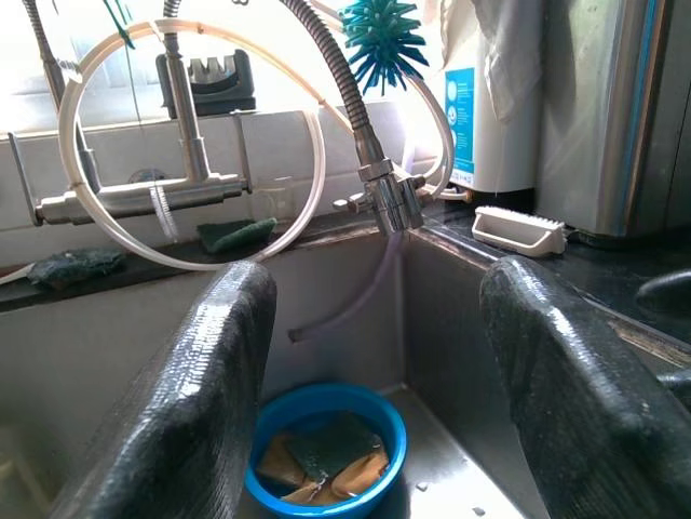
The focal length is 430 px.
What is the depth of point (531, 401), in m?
0.077
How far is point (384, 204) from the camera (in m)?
0.293
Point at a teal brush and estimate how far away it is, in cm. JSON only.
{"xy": [383, 37], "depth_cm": 29.0}
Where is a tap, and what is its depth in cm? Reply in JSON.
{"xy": [383, 200], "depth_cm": 29.2}
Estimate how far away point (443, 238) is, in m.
0.397
